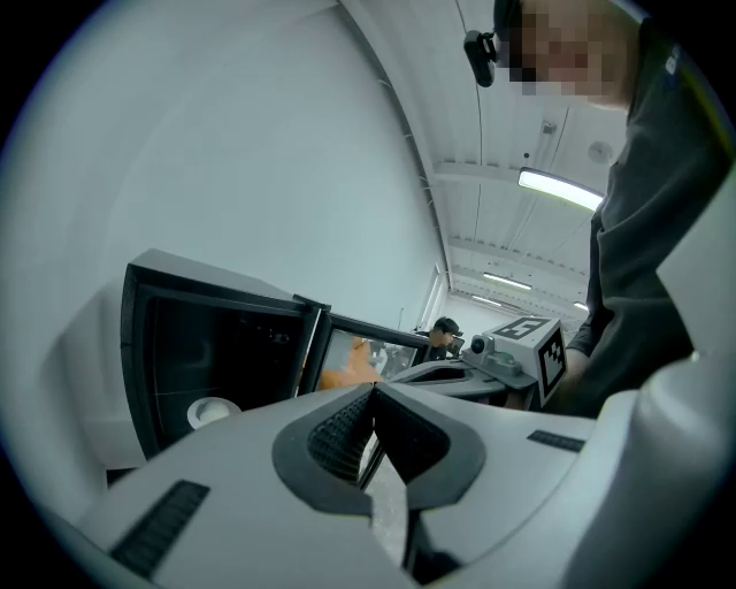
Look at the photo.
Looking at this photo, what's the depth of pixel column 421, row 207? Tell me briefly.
In this image, the depth of pixel column 421, row 207 is roughly 214.0 centimeters.
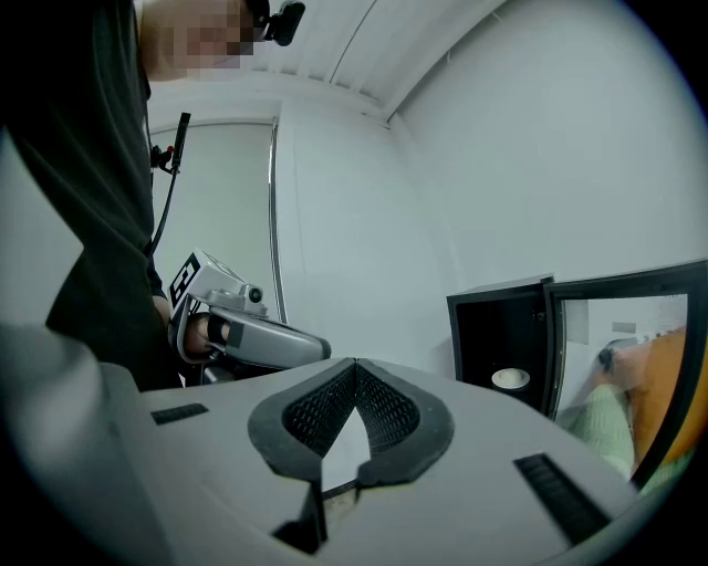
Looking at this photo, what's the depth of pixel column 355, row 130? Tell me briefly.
In this image, the depth of pixel column 355, row 130 is roughly 113.5 centimeters.
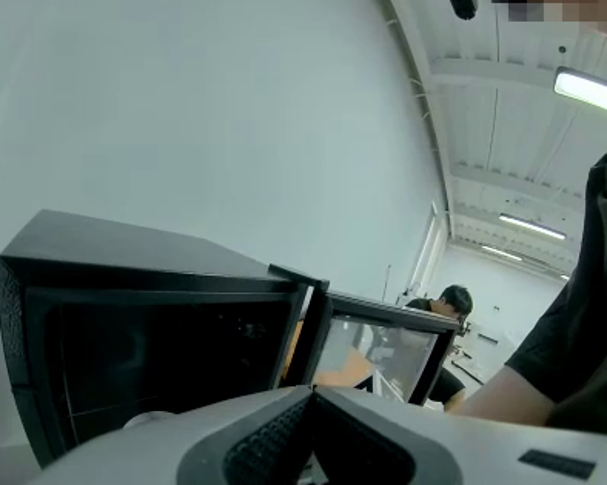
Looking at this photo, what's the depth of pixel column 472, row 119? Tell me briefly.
In this image, the depth of pixel column 472, row 119 is roughly 201.7 centimeters.
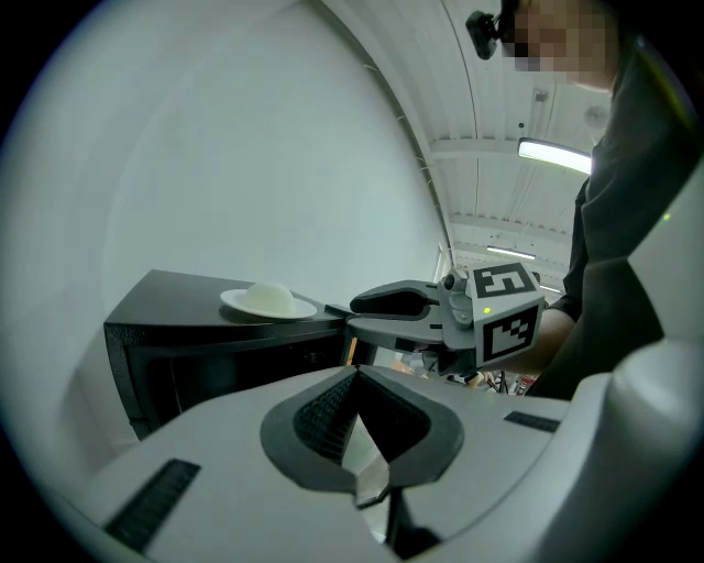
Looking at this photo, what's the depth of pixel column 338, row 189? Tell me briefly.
In this image, the depth of pixel column 338, row 189 is roughly 91.2 centimeters.
